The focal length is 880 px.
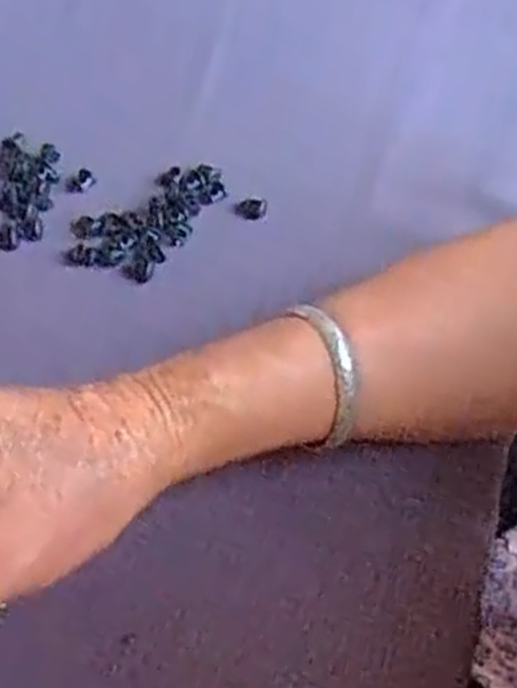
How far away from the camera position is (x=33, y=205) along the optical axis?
415 mm

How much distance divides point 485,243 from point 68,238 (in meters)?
0.188

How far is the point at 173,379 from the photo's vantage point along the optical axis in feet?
0.944

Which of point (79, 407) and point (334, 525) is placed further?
point (334, 525)

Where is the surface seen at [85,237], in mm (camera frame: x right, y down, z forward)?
(-79, -49, 404)

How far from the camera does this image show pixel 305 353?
30.3 centimetres

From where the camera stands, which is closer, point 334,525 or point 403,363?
point 403,363

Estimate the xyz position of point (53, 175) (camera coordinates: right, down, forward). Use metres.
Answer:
(-0.099, -0.081, 0.424)

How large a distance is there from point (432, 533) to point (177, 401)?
137mm

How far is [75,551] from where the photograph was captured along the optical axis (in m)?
0.257

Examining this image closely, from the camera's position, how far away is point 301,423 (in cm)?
30.3

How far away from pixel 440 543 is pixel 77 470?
168 millimetres

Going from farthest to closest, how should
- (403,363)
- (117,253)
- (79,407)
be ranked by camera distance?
(117,253)
(403,363)
(79,407)

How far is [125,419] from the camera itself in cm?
27.1

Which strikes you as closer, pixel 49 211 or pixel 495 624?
pixel 495 624

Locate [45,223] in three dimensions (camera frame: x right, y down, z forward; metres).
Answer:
(-0.099, -0.056, 0.410)

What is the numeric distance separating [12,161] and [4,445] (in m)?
0.218

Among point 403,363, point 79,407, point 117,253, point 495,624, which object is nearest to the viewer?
point 79,407

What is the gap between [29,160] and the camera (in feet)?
1.408

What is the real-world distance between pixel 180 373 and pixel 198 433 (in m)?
0.021

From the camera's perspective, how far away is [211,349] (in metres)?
0.295

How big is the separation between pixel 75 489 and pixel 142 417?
0.032 m

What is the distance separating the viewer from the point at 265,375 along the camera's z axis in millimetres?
296
